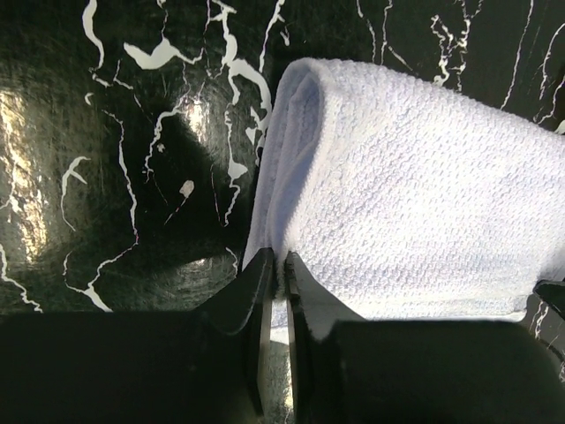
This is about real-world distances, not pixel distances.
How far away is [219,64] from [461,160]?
4.67 inches

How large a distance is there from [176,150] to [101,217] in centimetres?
3.7

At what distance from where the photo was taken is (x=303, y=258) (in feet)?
0.489

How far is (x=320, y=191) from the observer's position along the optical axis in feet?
0.456

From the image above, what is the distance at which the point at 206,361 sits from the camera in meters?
0.047

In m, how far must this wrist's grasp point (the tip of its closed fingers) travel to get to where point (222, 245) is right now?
0.025

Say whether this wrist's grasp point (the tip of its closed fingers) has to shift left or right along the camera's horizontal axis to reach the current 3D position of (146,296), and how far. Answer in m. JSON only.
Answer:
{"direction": "left", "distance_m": 0.056}

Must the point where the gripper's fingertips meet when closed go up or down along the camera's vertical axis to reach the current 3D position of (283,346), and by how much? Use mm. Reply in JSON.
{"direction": "down", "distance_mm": 53}

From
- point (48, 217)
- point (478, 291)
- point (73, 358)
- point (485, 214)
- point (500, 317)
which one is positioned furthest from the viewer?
point (500, 317)

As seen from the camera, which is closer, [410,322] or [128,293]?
[410,322]

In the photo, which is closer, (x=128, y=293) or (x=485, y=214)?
(x=128, y=293)

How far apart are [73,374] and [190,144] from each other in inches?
4.26

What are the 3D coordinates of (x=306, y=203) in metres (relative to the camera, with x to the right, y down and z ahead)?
(0.009, -0.005, 0.134)

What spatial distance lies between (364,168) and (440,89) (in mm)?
50

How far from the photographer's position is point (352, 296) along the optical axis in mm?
167

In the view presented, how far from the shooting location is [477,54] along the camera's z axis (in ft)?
0.553

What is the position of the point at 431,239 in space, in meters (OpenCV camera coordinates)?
(0.076, 0.013, 0.176)

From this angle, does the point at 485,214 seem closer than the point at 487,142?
No

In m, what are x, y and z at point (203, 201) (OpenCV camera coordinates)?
(-0.033, -0.005, 0.139)

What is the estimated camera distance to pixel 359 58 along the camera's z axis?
144mm

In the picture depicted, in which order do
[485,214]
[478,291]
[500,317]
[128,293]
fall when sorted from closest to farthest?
[128,293]
[485,214]
[478,291]
[500,317]

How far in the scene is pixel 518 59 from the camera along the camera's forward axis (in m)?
0.182

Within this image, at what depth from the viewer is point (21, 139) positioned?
107mm

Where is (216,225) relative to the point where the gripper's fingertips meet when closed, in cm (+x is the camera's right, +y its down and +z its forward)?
(-2.6, -1.5, -0.3)

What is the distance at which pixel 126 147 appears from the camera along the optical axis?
4.74 inches

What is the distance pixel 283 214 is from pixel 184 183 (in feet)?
0.132

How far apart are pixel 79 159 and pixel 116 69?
33mm
